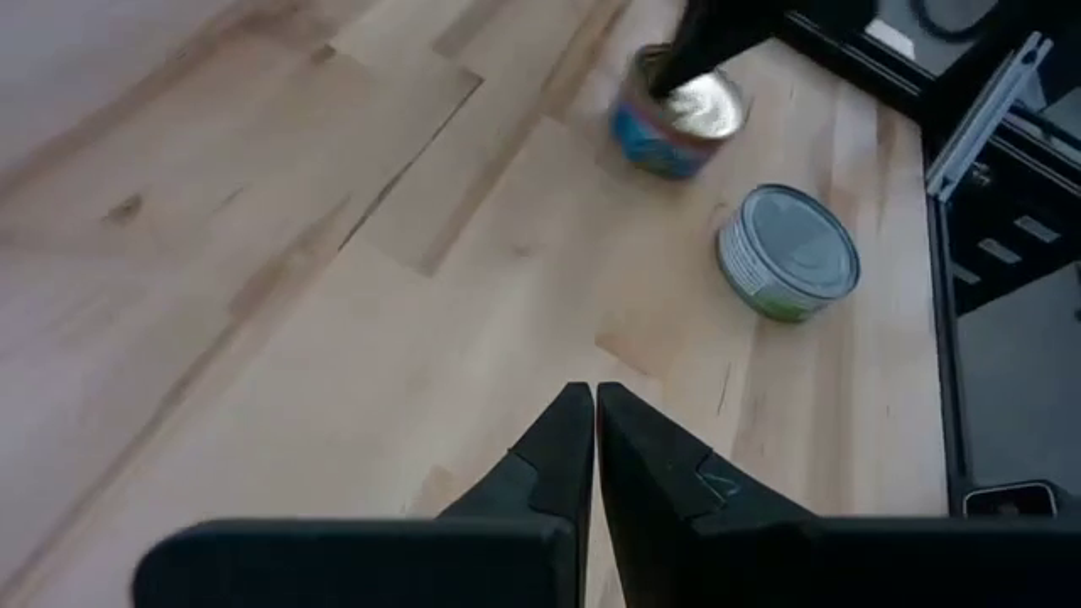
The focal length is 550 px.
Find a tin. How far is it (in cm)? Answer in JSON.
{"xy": [786, 247], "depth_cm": 32.9}
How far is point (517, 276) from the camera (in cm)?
29.2
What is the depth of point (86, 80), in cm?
26.3
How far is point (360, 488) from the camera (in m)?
0.217
